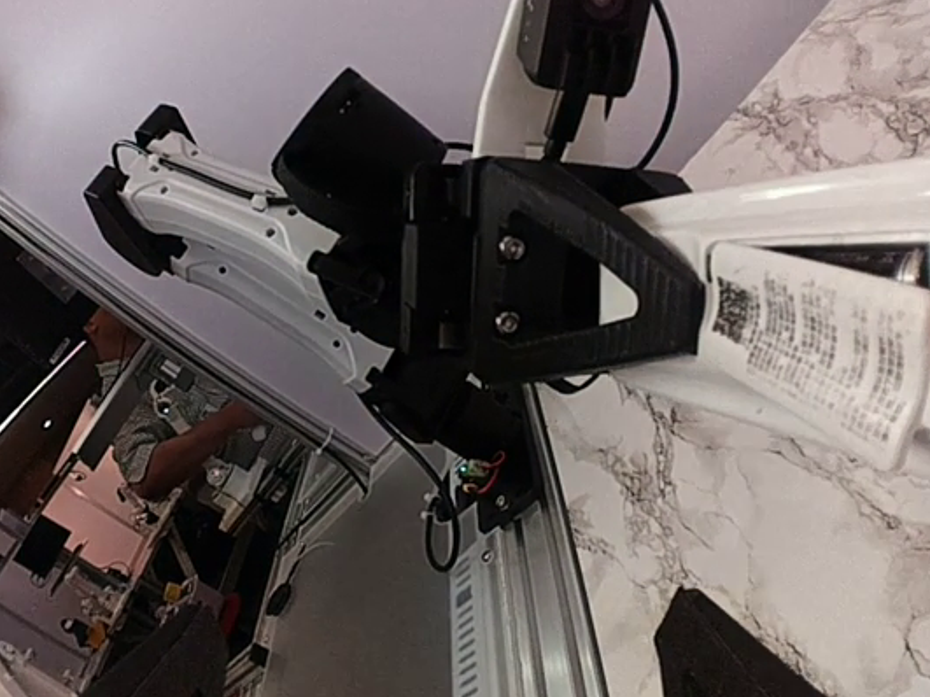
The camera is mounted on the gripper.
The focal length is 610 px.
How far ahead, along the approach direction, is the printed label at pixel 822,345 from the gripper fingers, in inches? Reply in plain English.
Counting only the direction the gripper points, the printed label at pixel 822,345 is ahead of the jaw tips by 0.3 in.
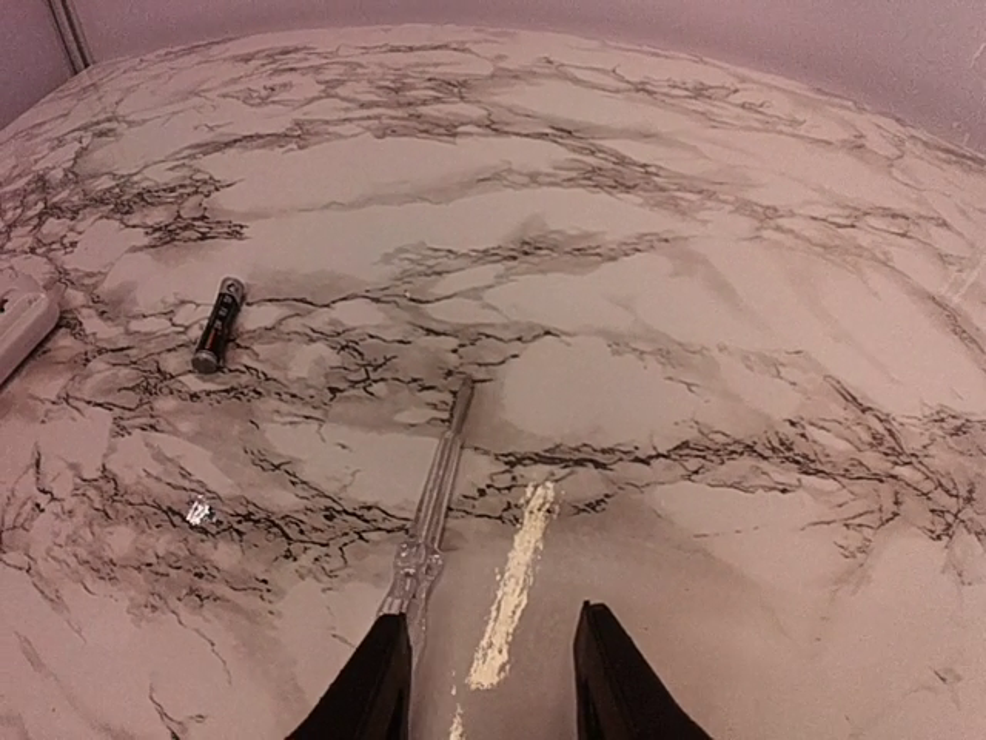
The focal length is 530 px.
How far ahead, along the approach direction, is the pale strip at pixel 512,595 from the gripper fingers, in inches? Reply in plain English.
Counting only the direction the gripper points, the pale strip at pixel 512,595 is ahead of the jaw tips by 1.1 in.
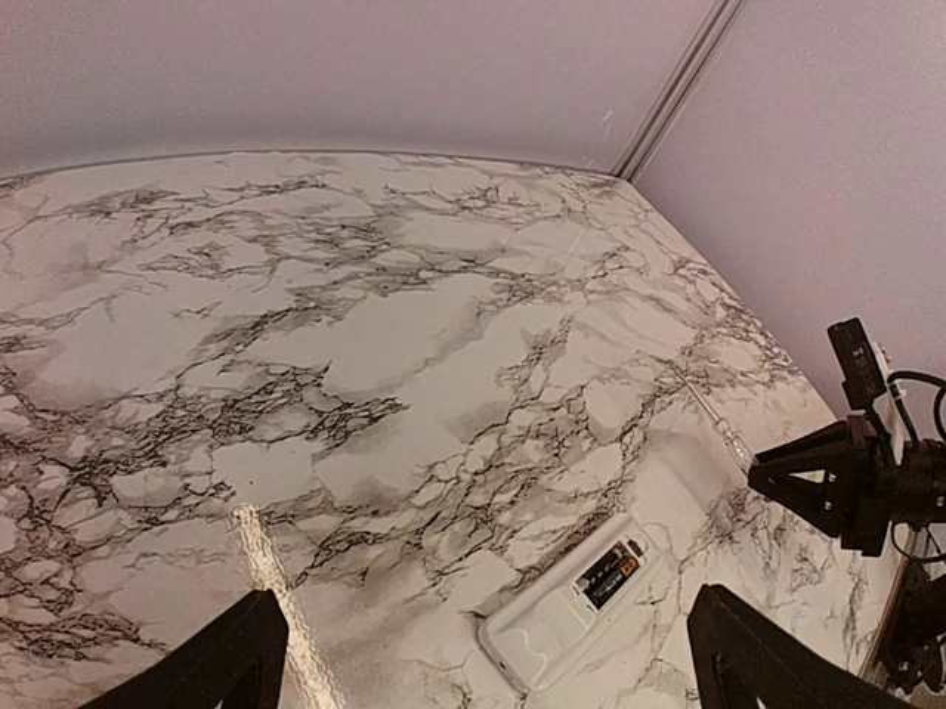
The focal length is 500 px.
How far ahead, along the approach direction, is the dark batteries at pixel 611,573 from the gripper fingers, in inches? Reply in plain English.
Counting only the direction the gripper points, the dark batteries at pixel 611,573 is ahead of the jaw tips by 5.2 in.
